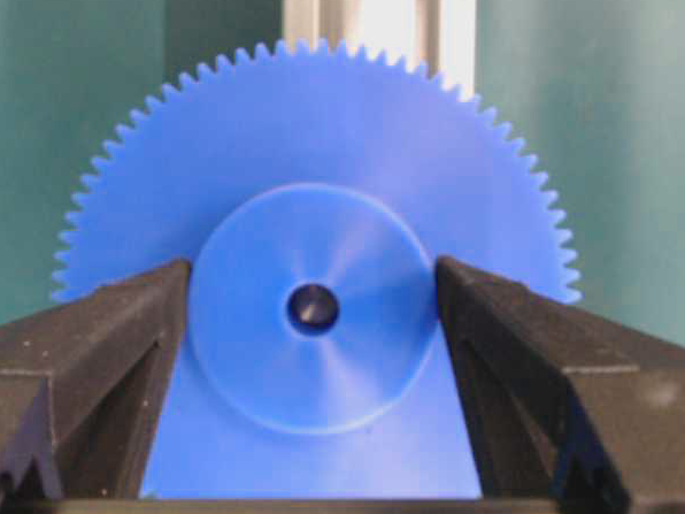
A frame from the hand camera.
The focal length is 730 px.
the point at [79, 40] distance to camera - 0.239 m
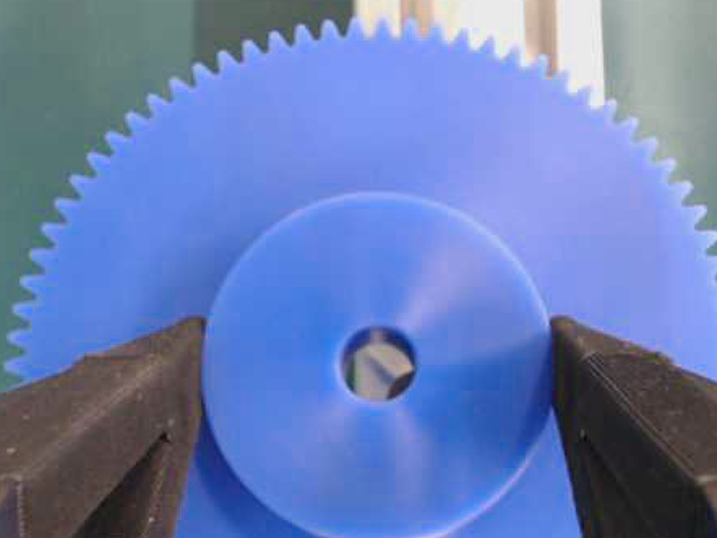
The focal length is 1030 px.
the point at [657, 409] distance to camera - 0.113 m
